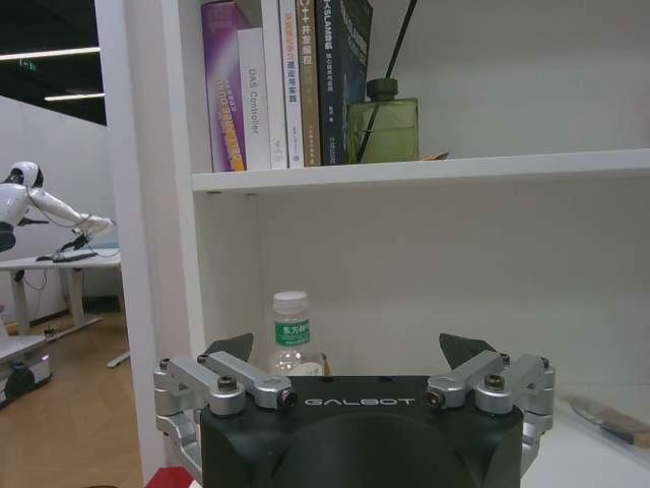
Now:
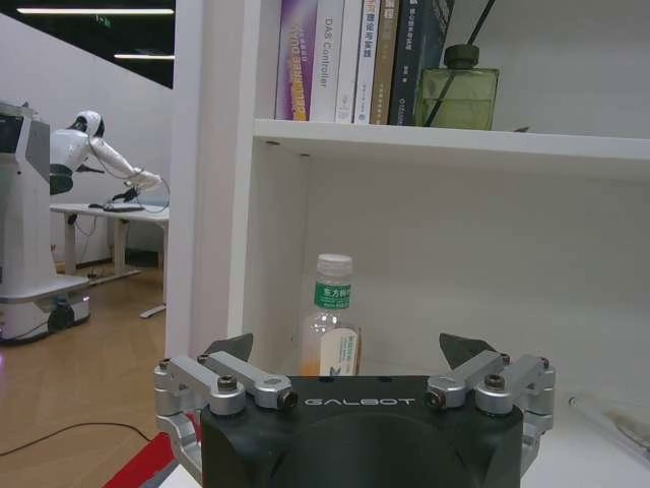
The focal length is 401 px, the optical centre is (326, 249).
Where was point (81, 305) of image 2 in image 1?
[41, 365]
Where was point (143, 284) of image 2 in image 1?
[107, 331]
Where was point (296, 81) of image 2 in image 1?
[228, 131]
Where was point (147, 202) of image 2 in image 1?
[100, 246]
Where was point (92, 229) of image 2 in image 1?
[44, 282]
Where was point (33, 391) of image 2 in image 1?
out of view
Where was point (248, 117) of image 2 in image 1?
[185, 175]
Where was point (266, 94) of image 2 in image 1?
[201, 147]
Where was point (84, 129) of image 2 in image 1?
[21, 181]
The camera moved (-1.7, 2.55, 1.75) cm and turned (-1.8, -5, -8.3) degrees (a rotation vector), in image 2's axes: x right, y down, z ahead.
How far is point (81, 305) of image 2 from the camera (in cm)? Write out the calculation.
In image 1: (41, 365)
Lens distortion: small
Corrected for the turn = (41, 365) rotated by (1.8, 5, 8.3) degrees = (81, 308)
Disparity in y = 308 − 305 = 3 px, too small to triangulate
Depth ≈ 260.0 cm
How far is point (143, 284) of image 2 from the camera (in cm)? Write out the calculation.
In image 1: (107, 331)
Lens distortion: small
Corrected for the turn = (107, 331) rotated by (1.8, 5, 8.3) degrees = (143, 286)
Disparity in y = 286 − 284 = 2 px, too small to triangulate
Depth ≈ 364.3 cm
